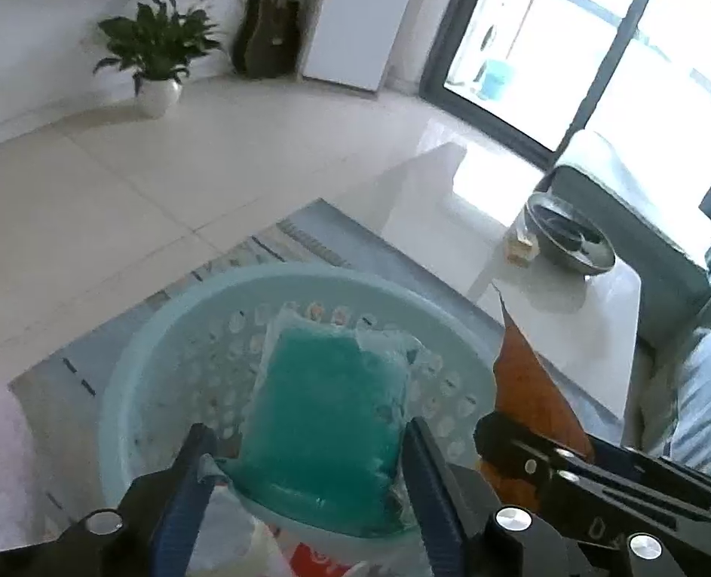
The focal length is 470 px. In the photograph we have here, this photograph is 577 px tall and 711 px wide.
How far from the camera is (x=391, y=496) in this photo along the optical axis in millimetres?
101

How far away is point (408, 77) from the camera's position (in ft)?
8.85

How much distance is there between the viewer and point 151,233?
122.4cm

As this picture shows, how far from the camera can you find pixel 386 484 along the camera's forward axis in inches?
3.96

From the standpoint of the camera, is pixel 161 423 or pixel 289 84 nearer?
pixel 161 423

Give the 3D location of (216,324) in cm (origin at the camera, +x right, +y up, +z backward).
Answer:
(-9.1, -2.3, -29.6)

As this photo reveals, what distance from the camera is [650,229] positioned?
136.9cm

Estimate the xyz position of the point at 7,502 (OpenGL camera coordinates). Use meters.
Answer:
(-0.139, -0.086, -0.133)

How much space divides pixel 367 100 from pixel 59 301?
1.98m

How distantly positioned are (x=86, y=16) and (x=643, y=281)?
225.6 centimetres

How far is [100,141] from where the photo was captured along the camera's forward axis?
4.803 feet

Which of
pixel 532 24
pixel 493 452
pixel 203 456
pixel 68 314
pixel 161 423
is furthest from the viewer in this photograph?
pixel 532 24

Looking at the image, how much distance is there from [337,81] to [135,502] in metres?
2.62

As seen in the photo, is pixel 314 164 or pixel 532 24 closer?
pixel 314 164

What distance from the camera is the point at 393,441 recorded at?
0.11 meters

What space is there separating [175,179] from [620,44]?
2.46m

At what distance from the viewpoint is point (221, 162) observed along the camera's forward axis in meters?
1.57

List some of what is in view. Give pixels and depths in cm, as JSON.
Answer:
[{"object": "green packet", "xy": [324, 422], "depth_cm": 10.5}]
